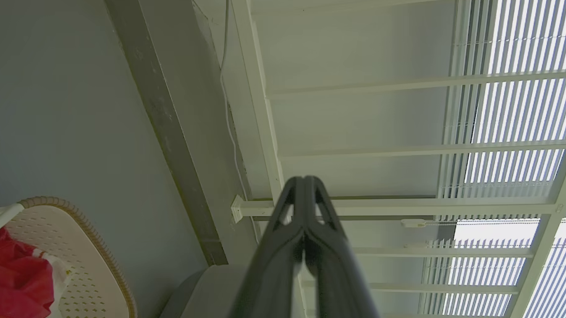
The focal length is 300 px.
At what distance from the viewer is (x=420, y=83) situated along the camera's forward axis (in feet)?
2.35

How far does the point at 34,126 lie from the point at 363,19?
0.82 metres

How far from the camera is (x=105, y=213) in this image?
0.58 meters

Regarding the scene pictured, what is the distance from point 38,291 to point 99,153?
27.2 cm

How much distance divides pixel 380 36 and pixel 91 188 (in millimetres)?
830

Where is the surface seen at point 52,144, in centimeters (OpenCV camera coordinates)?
(-37.1, -2.4, 48.7)

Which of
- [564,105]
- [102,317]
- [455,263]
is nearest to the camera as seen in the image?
[102,317]

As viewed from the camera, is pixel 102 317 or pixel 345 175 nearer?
pixel 102 317

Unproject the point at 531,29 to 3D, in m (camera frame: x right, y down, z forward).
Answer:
(0.621, -0.324, 0.722)

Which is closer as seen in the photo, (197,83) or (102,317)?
(102,317)

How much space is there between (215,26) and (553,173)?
3.606 ft

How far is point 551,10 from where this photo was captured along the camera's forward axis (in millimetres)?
695

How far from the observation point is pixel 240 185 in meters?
1.08

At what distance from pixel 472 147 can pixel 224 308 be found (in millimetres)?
747

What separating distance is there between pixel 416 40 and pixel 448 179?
0.44 m

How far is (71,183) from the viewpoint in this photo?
0.52 m

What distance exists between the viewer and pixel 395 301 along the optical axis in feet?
3.99

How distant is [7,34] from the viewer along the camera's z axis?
1.390 feet

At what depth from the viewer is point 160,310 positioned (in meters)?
0.72

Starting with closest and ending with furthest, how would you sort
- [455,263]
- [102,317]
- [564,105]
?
[102,317] → [564,105] → [455,263]

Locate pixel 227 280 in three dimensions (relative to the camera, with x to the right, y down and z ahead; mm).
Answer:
(-130, 284, 702)

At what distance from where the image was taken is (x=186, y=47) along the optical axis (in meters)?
0.77

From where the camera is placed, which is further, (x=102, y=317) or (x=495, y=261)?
(x=495, y=261)
